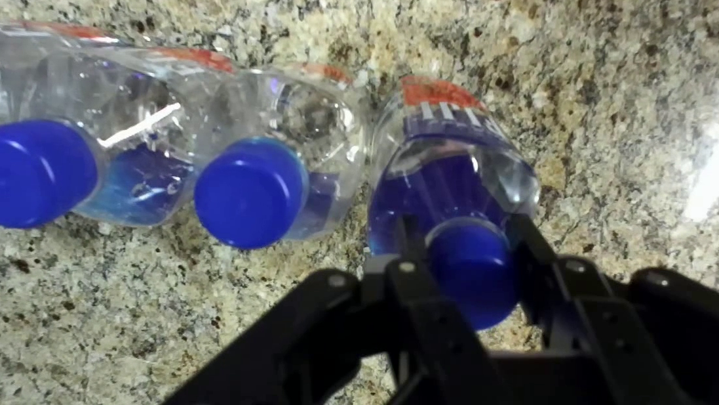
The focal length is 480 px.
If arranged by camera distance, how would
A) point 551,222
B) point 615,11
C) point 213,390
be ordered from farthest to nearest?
1. point 551,222
2. point 615,11
3. point 213,390

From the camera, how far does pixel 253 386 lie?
0.09 meters

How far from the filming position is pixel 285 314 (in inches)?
4.19

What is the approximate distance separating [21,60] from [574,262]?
20.6 centimetres

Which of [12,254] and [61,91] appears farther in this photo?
[12,254]

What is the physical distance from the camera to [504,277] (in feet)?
0.47

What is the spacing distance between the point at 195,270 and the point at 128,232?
52 millimetres

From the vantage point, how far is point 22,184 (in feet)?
0.46

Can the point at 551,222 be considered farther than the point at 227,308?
No

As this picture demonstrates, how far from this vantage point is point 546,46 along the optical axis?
0.956 feet

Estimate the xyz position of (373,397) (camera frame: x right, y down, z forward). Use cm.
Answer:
(1.1, 15.3, 37.8)

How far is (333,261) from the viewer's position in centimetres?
34.2

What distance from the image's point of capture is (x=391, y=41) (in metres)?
0.29

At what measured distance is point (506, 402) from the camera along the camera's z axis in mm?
72

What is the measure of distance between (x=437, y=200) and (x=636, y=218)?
0.23 meters

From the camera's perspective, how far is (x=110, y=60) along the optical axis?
0.18m

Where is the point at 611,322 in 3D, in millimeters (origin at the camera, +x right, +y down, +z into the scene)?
(51, 24, 94)

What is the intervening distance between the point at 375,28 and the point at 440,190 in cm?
16.2

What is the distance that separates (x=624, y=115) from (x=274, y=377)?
0.974ft

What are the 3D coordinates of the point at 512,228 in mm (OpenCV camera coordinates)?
(51, 9, 159)

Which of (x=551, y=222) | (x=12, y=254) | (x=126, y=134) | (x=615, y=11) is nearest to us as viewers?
(x=126, y=134)

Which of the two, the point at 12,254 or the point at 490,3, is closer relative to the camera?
the point at 490,3

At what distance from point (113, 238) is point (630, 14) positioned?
36.8 centimetres
